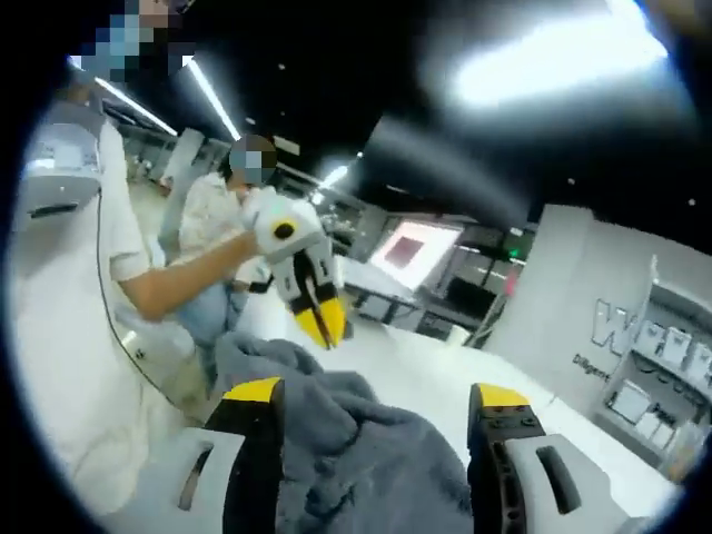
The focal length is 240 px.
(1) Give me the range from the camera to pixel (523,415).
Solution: That's 61 millimetres.
